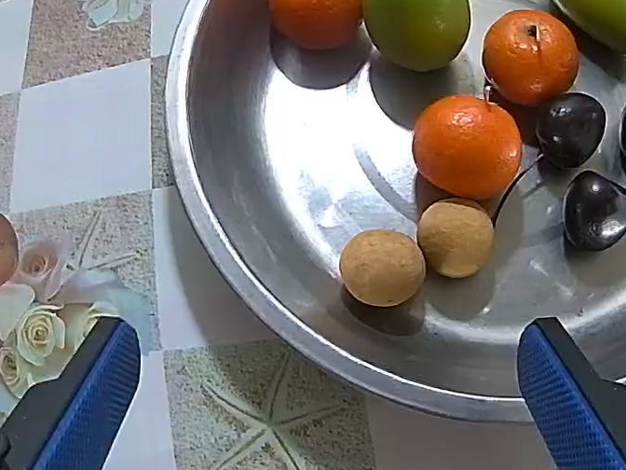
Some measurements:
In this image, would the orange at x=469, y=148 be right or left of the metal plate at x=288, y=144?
right
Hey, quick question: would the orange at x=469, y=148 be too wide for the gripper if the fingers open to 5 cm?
no
